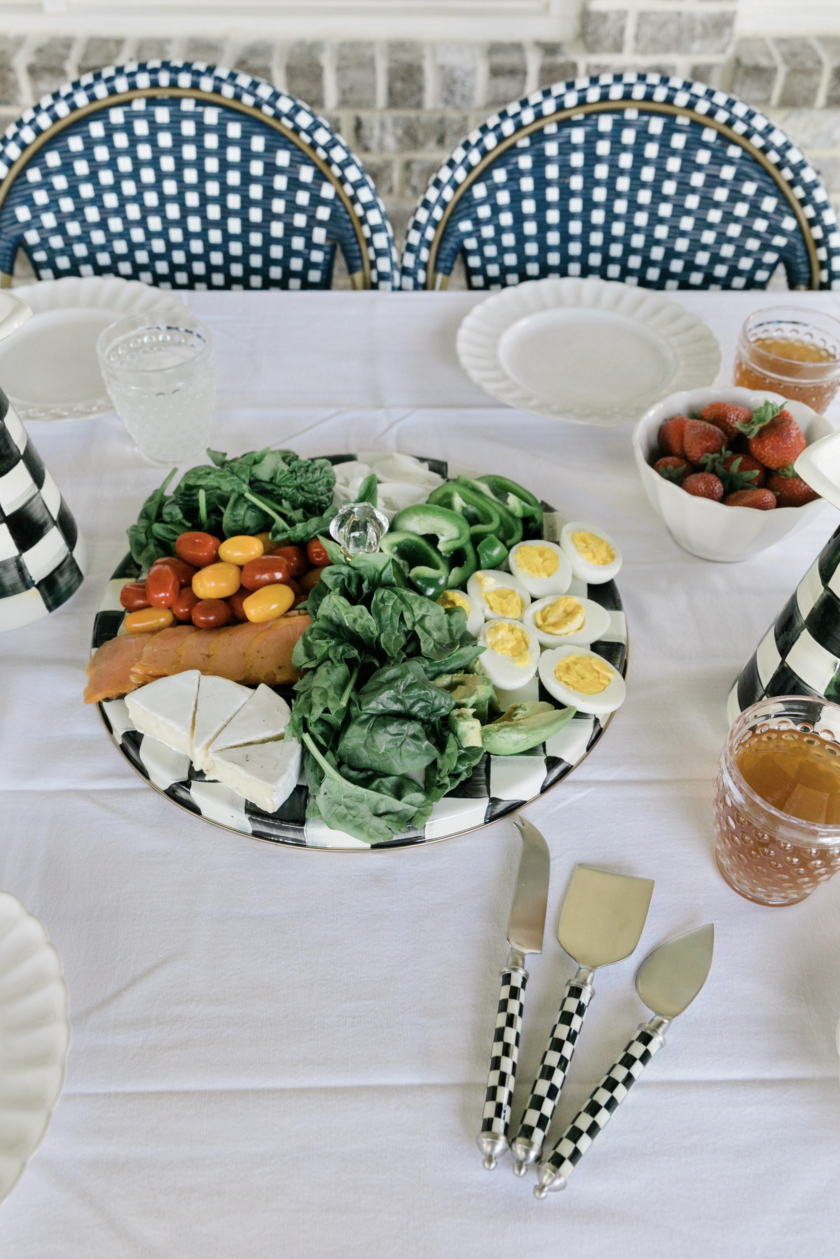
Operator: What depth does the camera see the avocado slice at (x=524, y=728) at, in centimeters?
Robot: 78.1 cm
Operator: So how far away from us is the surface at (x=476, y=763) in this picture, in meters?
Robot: 0.772 m
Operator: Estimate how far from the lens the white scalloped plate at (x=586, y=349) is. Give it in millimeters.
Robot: 1139 mm
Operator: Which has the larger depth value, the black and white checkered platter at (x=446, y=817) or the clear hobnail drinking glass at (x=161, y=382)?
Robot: the clear hobnail drinking glass
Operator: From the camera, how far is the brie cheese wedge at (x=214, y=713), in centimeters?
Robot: 77.1 cm
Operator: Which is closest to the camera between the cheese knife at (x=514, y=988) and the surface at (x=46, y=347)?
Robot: the cheese knife at (x=514, y=988)
